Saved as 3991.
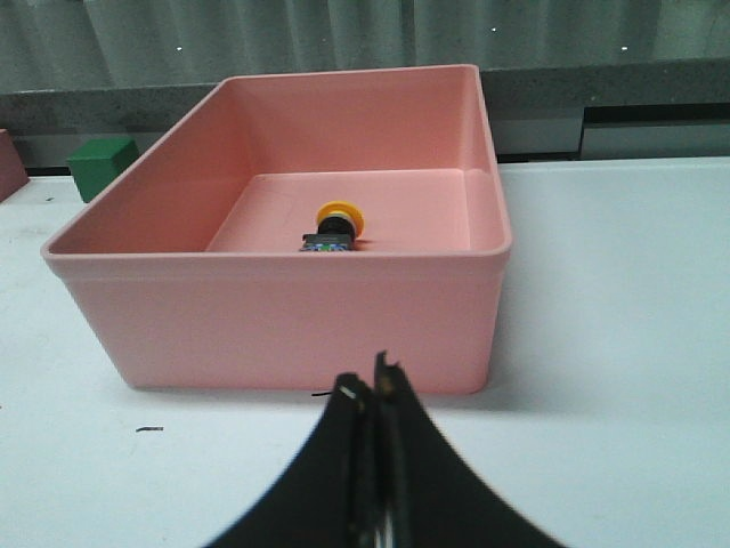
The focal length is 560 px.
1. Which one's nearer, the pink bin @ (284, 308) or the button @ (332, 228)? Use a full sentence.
The pink bin @ (284, 308) and the button @ (332, 228) differ in depth, and the closer of them is the pink bin.
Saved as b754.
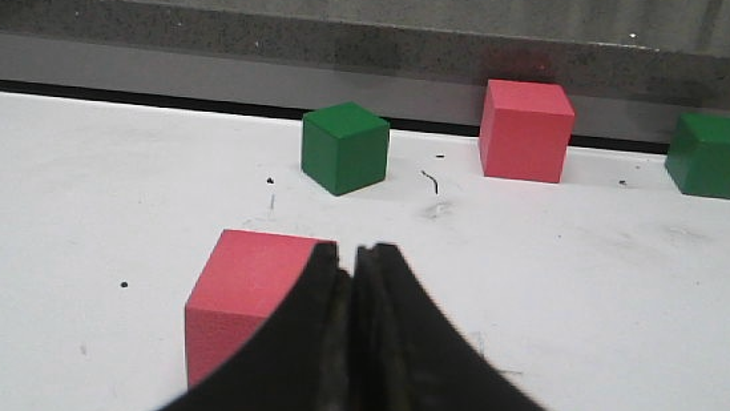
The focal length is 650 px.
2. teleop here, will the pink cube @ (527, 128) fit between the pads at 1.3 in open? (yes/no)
No
